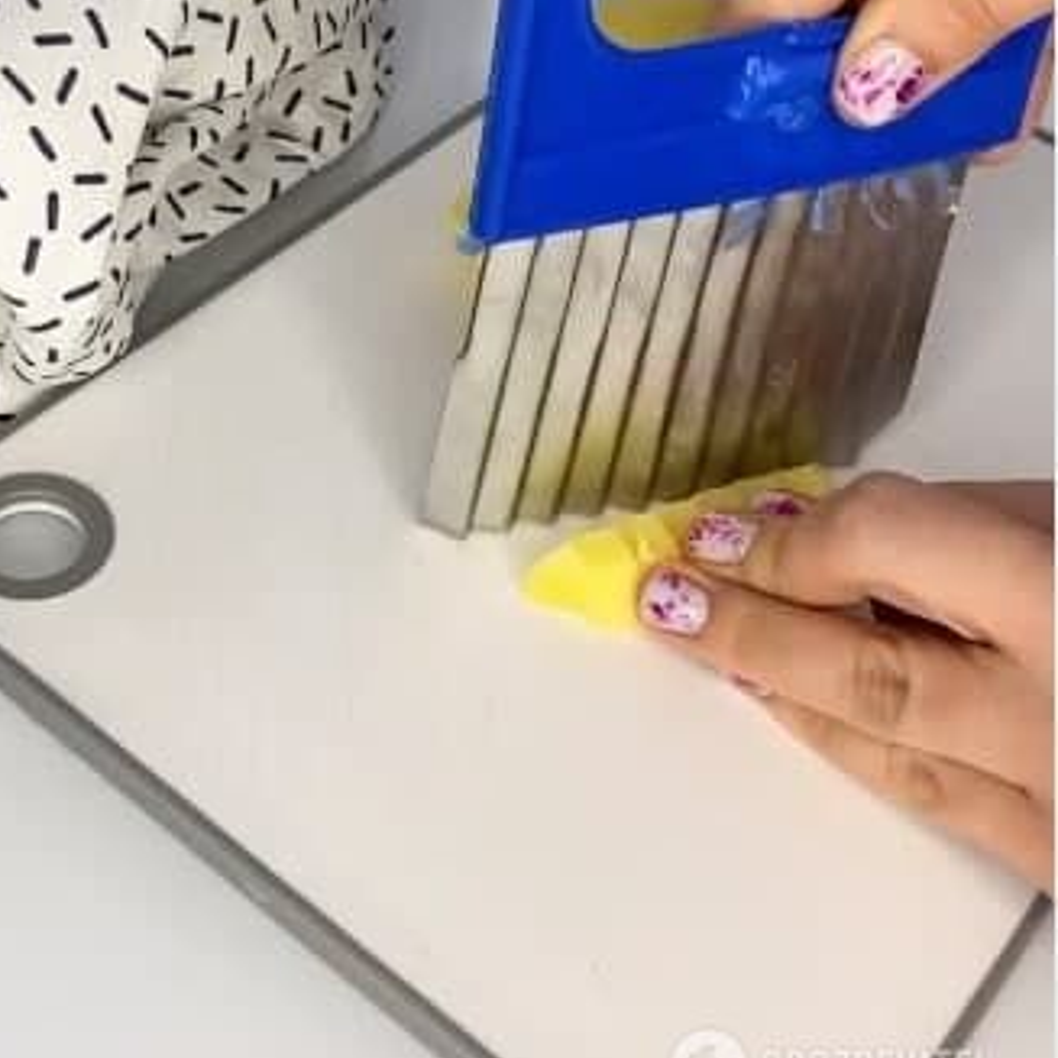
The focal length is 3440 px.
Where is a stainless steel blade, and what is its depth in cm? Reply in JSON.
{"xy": [574, 373], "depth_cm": 64.2}
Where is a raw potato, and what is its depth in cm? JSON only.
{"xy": [639, 548], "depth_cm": 64.2}
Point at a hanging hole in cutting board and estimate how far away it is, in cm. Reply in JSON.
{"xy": [30, 535], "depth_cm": 64.1}
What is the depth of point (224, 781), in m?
0.600
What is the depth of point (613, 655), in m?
0.631
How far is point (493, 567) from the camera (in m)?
0.646
